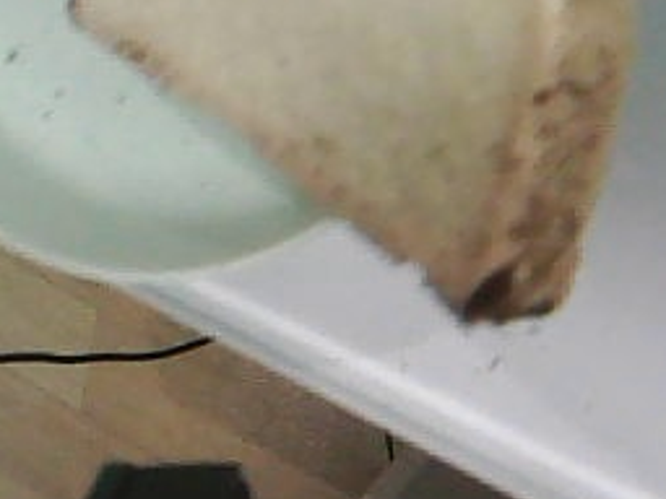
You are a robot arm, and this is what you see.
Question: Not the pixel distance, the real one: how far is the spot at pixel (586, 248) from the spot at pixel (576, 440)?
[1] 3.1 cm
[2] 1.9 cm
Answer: [1] 3.1 cm

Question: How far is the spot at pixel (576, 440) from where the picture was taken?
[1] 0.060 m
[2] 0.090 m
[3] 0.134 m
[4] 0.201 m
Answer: [4] 0.201 m

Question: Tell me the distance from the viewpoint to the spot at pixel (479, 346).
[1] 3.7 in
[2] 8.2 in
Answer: [2] 8.2 in

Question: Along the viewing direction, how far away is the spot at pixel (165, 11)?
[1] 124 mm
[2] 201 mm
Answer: [2] 201 mm

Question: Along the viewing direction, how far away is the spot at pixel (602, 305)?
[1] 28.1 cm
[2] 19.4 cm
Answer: [2] 19.4 cm

